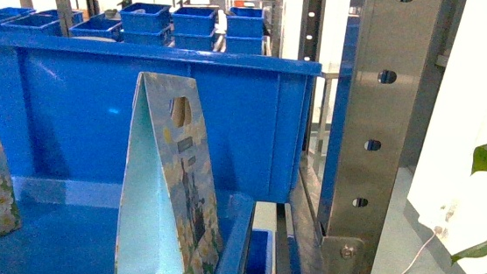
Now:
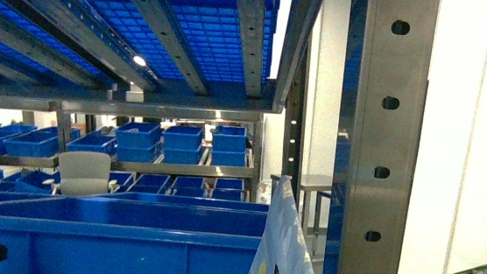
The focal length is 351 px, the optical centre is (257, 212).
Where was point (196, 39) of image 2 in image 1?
out of view
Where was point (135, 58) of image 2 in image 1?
out of view
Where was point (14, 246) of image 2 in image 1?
[3, 66]
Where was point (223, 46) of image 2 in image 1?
out of view
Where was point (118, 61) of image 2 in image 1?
out of view
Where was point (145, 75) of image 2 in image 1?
out of view
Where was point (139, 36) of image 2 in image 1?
out of view
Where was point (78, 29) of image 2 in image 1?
out of view
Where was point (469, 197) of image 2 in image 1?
out of view
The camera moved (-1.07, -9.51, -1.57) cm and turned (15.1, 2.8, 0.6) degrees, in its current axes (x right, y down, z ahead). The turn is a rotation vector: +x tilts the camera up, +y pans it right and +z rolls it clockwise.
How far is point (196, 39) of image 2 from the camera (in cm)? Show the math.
Same point in image 1: out of view, so can't triangulate
Estimated depth ≈ 63.4 cm
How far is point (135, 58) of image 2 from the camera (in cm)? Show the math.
Same point in image 1: out of view, so can't triangulate
Estimated depth ≈ 75.6 cm
